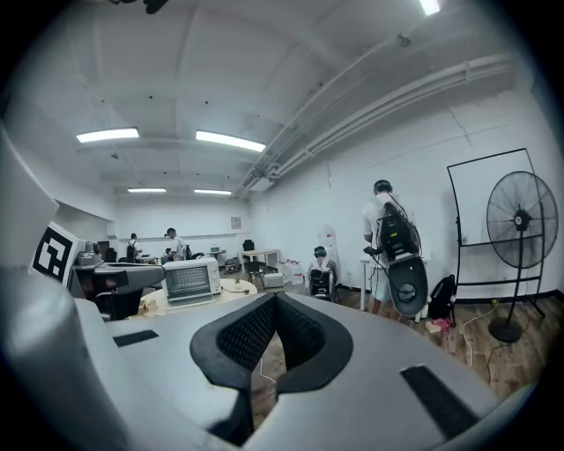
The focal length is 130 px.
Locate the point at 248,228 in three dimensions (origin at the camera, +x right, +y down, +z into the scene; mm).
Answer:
(-1365, 60, 5995)

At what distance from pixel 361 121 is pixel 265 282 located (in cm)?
351.5

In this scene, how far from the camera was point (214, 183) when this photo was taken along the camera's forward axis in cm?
442.3

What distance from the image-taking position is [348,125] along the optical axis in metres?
1.694

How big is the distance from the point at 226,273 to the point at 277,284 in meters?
2.560

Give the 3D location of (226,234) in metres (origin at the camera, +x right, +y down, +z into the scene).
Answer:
(-2.196, 0.315, 5.439)

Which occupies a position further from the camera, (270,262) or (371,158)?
(270,262)

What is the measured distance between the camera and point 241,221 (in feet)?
19.067

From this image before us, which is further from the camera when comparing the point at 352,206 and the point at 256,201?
the point at 256,201

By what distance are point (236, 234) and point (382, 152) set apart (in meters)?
5.519

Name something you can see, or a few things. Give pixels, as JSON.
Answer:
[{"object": "standing fan", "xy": [522, 223]}]

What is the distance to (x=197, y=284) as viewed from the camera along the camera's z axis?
1.045 meters

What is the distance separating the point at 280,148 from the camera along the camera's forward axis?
313.3 cm

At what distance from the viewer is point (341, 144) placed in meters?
2.303

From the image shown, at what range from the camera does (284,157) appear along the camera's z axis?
10.851ft

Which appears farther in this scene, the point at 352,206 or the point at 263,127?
the point at 263,127

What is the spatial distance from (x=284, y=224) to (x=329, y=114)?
2947 mm

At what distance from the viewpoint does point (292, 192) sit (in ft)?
11.918
